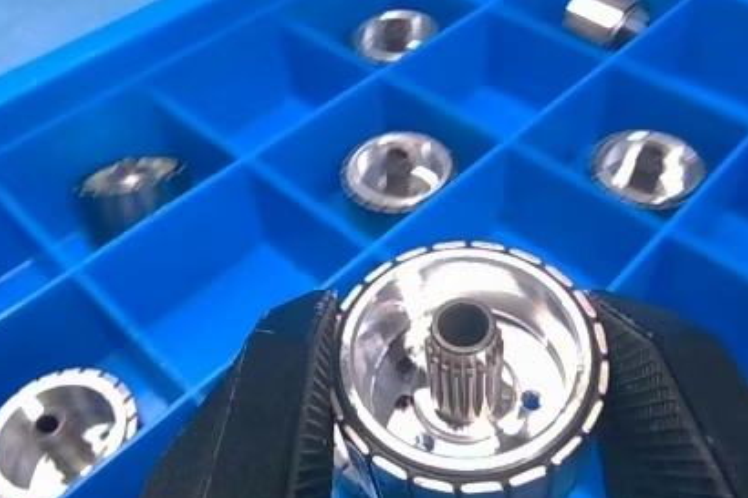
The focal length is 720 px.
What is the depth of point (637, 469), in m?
0.077
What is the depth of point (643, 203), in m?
0.217
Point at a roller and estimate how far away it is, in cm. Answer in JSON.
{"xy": [464, 385], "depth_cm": 8.4}
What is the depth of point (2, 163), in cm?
20.3
